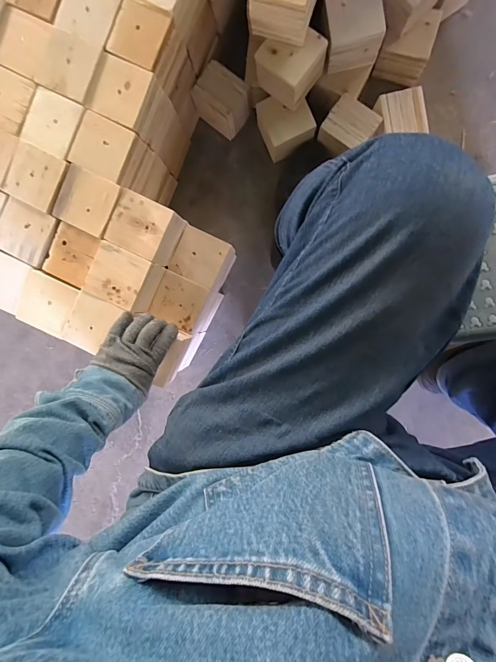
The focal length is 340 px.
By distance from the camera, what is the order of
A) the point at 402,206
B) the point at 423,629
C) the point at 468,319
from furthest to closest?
1. the point at 468,319
2. the point at 402,206
3. the point at 423,629

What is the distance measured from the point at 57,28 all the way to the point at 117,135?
203mm

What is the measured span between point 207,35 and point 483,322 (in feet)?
2.360

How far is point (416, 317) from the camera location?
0.941 feet

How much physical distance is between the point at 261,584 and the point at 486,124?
946 millimetres

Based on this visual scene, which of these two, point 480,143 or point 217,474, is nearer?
point 217,474

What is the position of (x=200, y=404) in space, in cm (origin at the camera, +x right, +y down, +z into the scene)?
(-4.6, 7.3, 33.2)

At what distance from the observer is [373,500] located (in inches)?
7.81

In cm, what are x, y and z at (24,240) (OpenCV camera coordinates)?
(-39.3, -15.9, 59.0)

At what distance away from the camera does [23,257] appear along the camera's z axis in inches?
23.23

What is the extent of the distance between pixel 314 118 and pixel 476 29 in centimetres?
41.0

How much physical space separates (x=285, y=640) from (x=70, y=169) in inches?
26.24

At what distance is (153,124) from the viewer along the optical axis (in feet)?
1.983

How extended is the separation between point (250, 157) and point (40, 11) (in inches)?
17.03

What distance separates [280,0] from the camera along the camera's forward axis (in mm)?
520

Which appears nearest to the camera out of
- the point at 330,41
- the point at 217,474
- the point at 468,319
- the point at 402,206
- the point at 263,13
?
the point at 402,206

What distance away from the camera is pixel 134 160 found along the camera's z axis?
583mm

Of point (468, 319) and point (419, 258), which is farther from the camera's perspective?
point (468, 319)

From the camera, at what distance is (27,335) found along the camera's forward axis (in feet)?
2.751

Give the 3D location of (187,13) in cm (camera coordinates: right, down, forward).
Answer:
(-10.4, -54.1, 57.2)

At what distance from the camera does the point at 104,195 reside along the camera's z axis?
0.562 metres

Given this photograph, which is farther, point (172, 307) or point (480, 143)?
point (480, 143)

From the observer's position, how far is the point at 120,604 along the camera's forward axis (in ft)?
0.526
